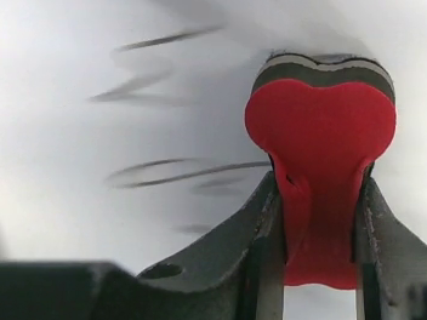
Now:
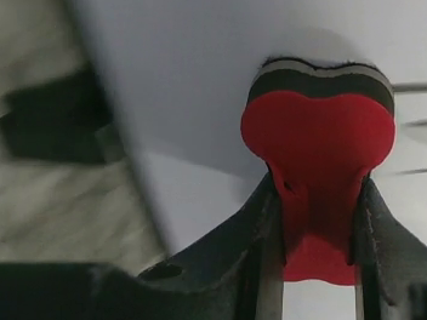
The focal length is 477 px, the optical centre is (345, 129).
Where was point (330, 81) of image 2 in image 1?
moved
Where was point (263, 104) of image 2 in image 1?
moved
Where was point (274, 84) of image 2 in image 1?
moved
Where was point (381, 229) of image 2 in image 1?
on the gripper
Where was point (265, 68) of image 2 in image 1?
moved
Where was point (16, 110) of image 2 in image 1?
out of view
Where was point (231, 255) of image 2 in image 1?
on the gripper
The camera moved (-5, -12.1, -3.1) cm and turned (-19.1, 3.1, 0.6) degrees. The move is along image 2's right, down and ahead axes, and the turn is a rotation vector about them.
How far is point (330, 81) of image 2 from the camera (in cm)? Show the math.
Match in image 1: it moved, so can't triangulate
Depth: about 11.9 cm
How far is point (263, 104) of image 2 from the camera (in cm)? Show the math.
Match in image 1: it moved, so can't triangulate
Depth: about 11.5 cm
